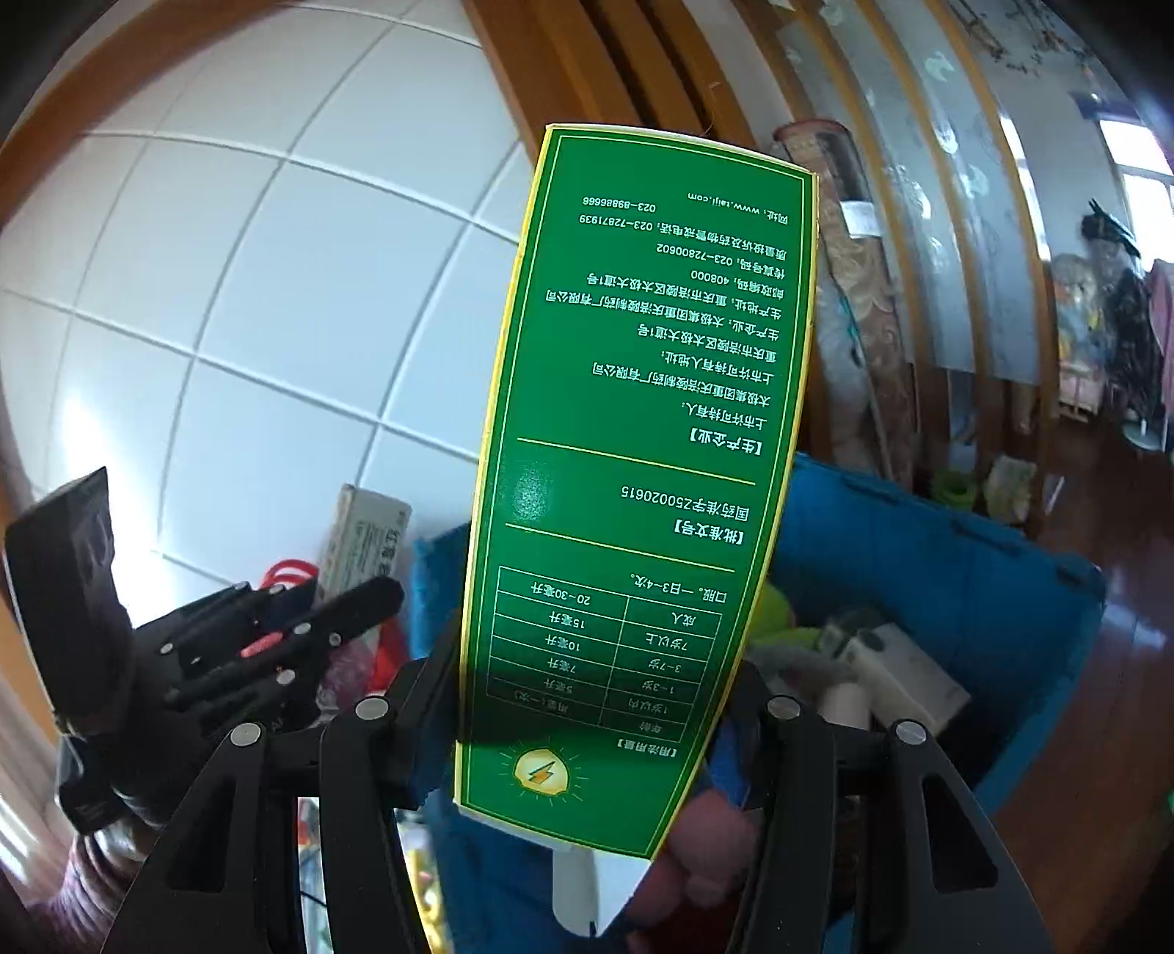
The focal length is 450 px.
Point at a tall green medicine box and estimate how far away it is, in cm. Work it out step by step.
Pixel: (646, 439)
Endpoints: (479, 468), (781, 515)
Size in the image = sqrt((781 - 479)**2 + (515 - 468)**2) = 306 px
Physical size ~ 5.7 cm
Depth = focal length * physical size / size in the image = 450 * 5.7 / 306 = 8.4 cm
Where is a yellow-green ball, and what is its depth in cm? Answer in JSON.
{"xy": [778, 610], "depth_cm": 37.7}
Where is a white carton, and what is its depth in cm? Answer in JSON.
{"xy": [903, 676], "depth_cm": 24.8}
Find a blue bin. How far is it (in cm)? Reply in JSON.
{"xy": [954, 588], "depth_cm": 25.6}
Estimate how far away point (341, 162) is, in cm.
58.7
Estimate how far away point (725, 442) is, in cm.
7.5
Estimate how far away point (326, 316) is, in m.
0.678
